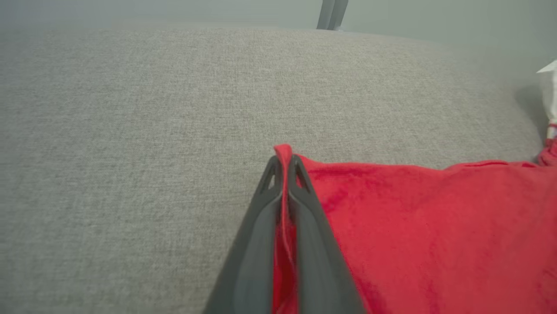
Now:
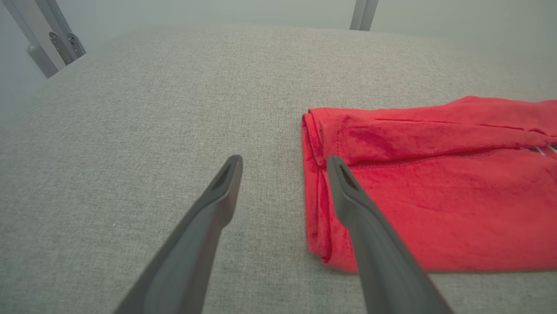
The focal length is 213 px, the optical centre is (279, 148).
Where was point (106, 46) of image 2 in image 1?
out of view
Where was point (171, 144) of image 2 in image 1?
out of view
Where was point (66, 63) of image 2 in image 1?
out of view
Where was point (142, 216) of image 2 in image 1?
out of view
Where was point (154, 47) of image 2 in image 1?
out of view
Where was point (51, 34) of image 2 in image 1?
out of view
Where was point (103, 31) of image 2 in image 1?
out of view
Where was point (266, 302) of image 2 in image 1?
out of view
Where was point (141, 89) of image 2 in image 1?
out of view
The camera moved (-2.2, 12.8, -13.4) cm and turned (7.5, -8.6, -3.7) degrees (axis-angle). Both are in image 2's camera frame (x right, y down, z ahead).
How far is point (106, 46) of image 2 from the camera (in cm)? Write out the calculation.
Same point in image 1: out of view, so can't triangulate
Depth by eye ~ 33.8 cm
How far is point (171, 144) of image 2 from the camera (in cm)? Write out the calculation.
Same point in image 1: out of view, so can't triangulate
Depth by eye ~ 17.9 cm
